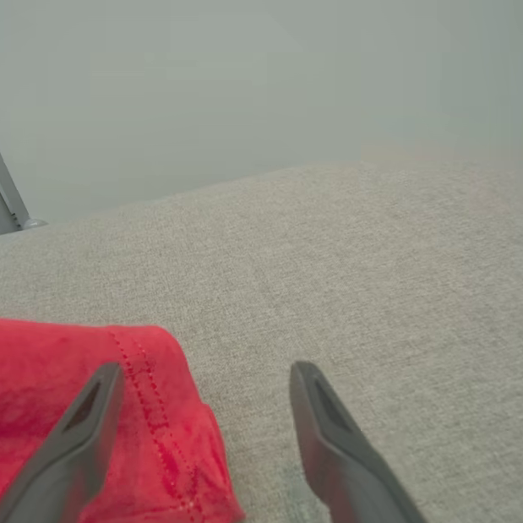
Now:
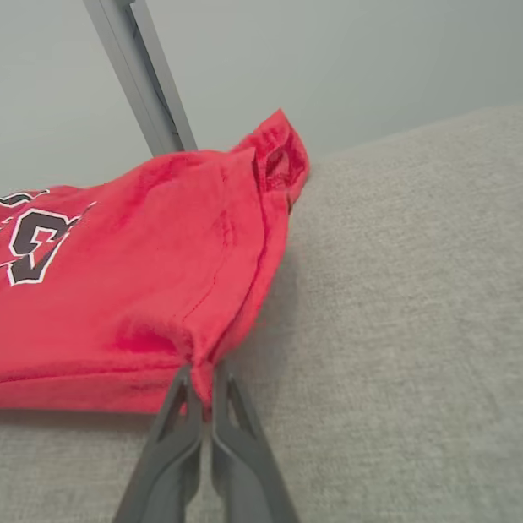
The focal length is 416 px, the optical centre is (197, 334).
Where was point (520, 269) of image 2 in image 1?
[196, 316]
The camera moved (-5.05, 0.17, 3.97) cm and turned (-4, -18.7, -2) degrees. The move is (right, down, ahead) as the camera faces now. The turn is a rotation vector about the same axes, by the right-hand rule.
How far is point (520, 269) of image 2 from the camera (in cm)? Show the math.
In image 1: (196, 316)
Lens distortion: too large to triangulate
Estimated depth ≈ 14.2 cm
